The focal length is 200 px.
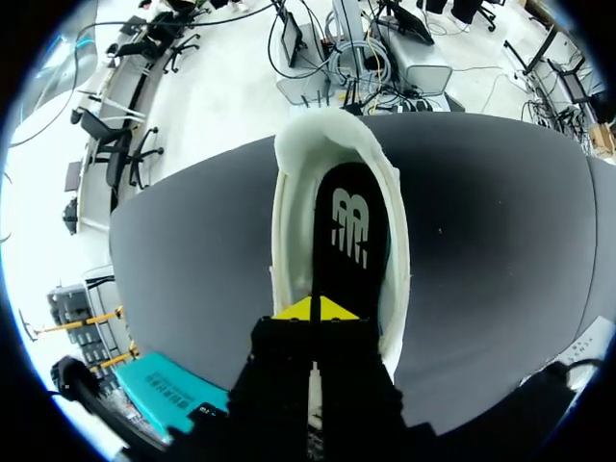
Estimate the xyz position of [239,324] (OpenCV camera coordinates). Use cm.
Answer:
(-9.7, 13.1, 23.5)

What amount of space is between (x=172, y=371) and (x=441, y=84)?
1.346 meters

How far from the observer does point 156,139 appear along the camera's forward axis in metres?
1.473

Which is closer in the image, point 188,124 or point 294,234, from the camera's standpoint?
point 294,234

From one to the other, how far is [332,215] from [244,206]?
0.413 feet

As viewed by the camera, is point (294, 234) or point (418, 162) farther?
point (418, 162)

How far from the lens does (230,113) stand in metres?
1.167

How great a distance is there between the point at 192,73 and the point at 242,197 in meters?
2.225

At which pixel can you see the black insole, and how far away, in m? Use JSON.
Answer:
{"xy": [351, 231], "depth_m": 0.142}

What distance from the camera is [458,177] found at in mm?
159

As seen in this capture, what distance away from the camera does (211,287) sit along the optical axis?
247mm

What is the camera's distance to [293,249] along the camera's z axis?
0.427 feet

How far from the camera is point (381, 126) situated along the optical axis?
181 millimetres

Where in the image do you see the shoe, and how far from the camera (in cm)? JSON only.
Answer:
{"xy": [289, 231], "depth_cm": 12.8}

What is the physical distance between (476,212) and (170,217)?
1.361ft

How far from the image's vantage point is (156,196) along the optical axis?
0.959 ft

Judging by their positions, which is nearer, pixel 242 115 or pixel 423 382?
pixel 423 382

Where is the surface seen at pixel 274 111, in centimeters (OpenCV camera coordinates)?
(-22.3, -68.3, 105.1)

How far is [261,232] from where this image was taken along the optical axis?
22.1cm
